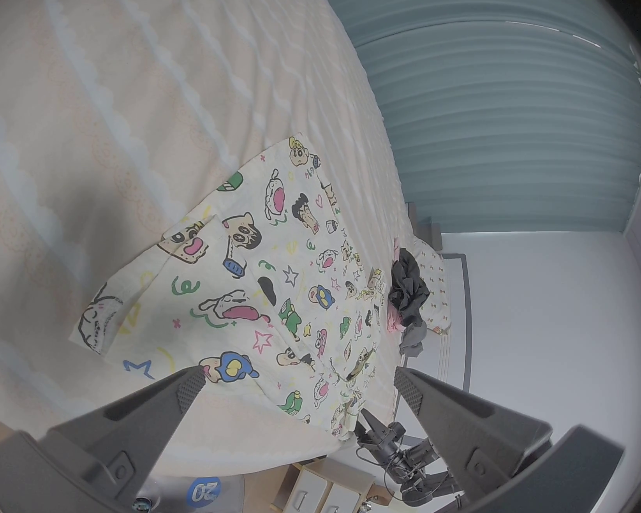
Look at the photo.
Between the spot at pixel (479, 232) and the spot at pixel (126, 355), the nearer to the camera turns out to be the spot at pixel (126, 355).
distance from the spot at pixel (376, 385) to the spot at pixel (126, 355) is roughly 76.0 centimeters
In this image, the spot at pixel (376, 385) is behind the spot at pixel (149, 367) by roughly 54.2 centimeters.
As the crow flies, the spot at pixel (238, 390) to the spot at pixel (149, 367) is 9.3 centimeters.
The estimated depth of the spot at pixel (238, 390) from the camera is 16.1 centimeters.
